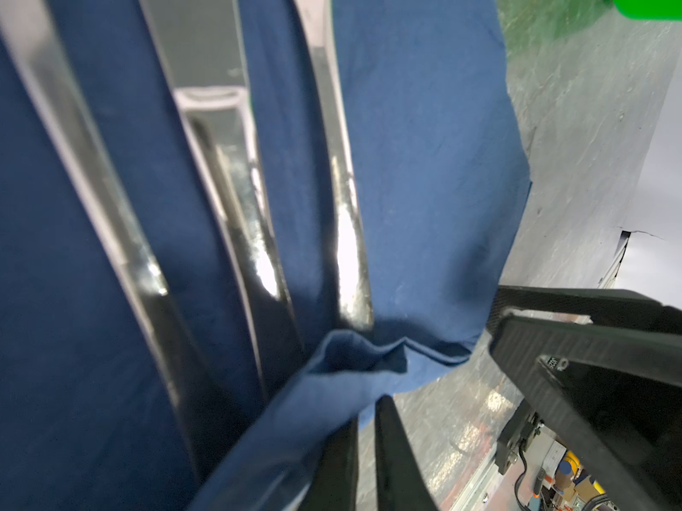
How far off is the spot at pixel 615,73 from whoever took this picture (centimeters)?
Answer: 17.2
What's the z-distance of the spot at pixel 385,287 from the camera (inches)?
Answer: 3.4
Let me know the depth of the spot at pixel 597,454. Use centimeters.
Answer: 8.5
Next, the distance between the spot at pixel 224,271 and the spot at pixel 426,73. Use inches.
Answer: 2.5
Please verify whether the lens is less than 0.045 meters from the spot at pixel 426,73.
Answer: no
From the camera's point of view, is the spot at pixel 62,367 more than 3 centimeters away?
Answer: yes
